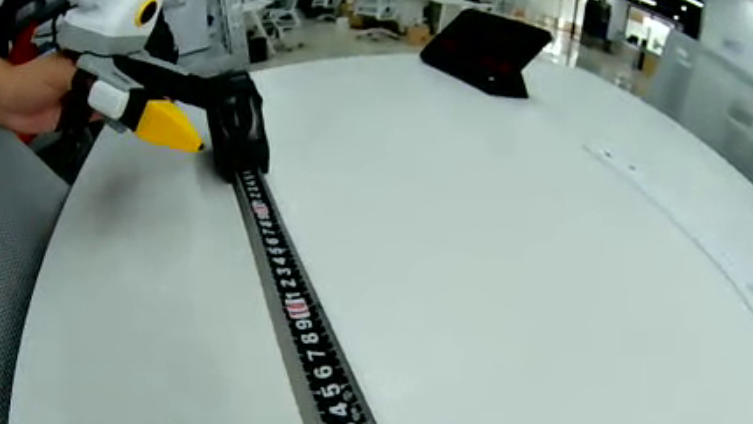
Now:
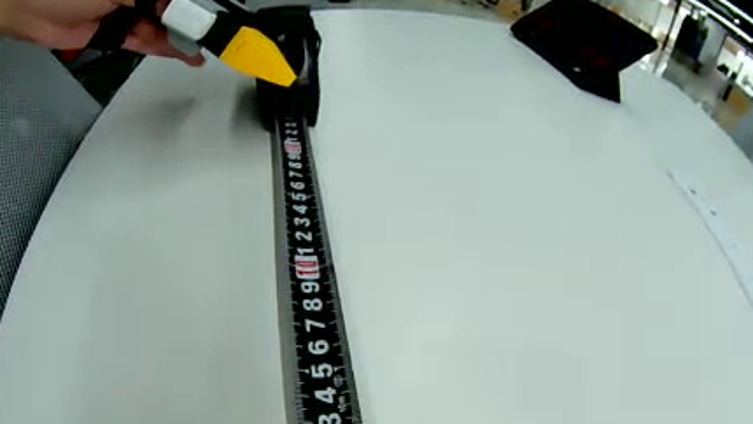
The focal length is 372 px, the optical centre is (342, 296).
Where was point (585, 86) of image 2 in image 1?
[496, 92]
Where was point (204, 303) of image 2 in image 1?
[207, 330]
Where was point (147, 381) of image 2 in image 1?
[170, 403]
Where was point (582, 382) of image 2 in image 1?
[543, 325]
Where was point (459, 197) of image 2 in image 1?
[403, 207]
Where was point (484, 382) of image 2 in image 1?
[459, 342]
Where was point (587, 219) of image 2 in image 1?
[516, 201]
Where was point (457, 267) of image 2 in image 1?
[414, 260]
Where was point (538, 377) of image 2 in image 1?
[504, 329]
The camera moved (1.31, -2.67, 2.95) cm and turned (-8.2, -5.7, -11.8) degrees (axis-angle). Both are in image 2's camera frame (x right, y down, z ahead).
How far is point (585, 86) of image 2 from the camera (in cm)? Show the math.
In image 1: (496, 92)
Lens distortion: too large to triangulate
Depth by eye: about 33.6 cm
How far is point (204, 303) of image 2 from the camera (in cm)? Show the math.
In image 1: (207, 330)
Lens distortion: too large to triangulate
Depth by eye: about 17.1 cm
